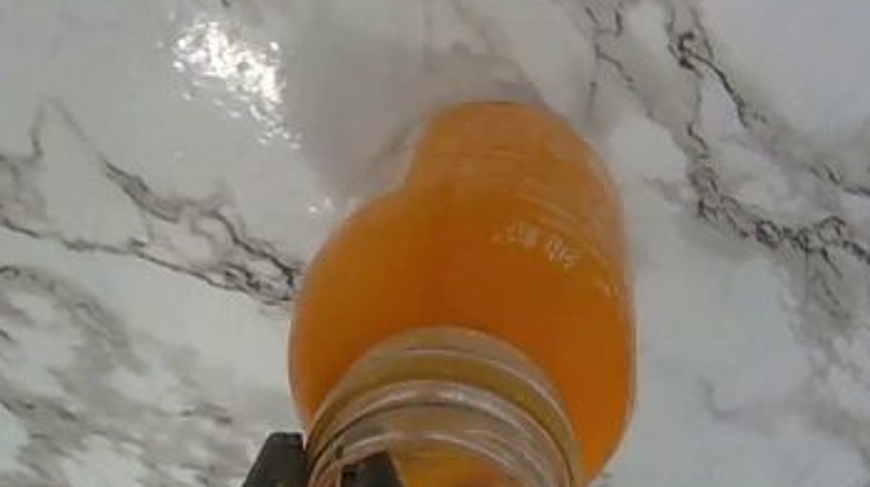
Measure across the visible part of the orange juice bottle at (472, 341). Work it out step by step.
Real size ≈ 6.1 cm
Opposite edges: (302, 293), (632, 387)
Apparent size = √((632 − 302)² + (387 − 293)²) = 343 px
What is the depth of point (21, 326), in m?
0.252
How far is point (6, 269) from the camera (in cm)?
24.1
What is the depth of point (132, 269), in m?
0.245
